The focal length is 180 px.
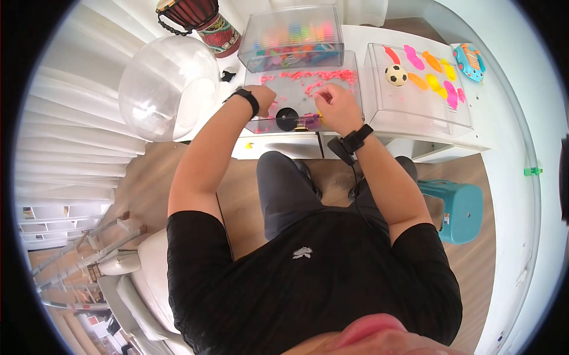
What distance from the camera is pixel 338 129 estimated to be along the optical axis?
35.4cm

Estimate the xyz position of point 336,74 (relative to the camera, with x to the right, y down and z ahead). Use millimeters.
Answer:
(137, -351, 521)

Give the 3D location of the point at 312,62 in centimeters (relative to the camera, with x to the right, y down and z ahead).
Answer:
(6.2, -40.7, 53.4)

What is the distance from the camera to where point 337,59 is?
1.686ft

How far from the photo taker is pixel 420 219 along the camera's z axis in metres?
0.307

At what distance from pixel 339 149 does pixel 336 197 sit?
767 mm

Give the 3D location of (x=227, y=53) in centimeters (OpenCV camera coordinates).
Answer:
(-27.6, -52.7, 58.4)

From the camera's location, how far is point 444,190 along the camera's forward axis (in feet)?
2.285

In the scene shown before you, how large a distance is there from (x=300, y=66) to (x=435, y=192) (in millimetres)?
864

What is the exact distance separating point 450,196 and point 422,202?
601 millimetres

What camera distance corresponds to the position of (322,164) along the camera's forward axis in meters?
1.196

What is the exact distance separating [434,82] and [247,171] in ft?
4.003

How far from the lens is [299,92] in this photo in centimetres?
54.1

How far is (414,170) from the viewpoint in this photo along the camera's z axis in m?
0.624

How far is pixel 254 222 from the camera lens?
52.48 inches

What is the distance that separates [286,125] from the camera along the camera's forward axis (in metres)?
0.522

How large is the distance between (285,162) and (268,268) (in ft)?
1.608
